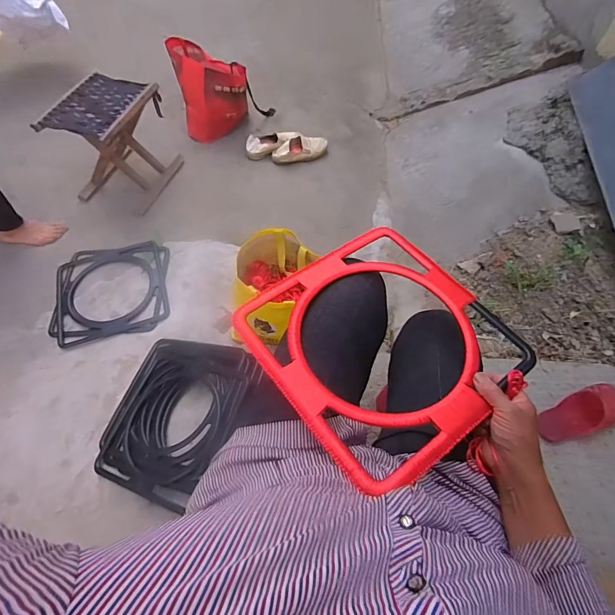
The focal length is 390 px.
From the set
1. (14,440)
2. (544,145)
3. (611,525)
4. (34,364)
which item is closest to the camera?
(611,525)

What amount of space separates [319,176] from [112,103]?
73.5cm

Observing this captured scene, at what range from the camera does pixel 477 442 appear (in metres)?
0.508

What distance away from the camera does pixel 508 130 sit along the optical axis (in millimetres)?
1369

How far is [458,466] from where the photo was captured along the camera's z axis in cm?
48.5

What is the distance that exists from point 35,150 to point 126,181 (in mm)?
323

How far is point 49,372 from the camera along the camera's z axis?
3.504ft

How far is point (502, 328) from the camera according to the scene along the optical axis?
0.568 m

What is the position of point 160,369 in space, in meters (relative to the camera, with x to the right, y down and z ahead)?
(-0.402, 0.171, 1.061)

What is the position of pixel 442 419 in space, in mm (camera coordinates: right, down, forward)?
(168, 139, 479)

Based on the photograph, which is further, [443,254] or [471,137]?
[471,137]

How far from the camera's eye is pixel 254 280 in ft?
3.394

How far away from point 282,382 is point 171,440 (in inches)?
23.70

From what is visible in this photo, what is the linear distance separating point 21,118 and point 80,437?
1.448 metres

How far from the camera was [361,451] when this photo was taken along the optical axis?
1.653ft

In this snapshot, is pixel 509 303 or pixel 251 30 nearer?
pixel 509 303

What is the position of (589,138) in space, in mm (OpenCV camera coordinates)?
(864, -518, 1184)

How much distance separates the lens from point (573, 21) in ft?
4.682

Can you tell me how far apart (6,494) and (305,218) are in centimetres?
113.0

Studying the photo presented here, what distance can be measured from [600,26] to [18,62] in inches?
92.15

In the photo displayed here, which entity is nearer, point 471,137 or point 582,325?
point 582,325

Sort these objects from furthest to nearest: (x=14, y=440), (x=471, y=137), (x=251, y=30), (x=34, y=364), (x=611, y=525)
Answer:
1. (x=251, y=30)
2. (x=471, y=137)
3. (x=34, y=364)
4. (x=14, y=440)
5. (x=611, y=525)

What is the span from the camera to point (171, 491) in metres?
0.881
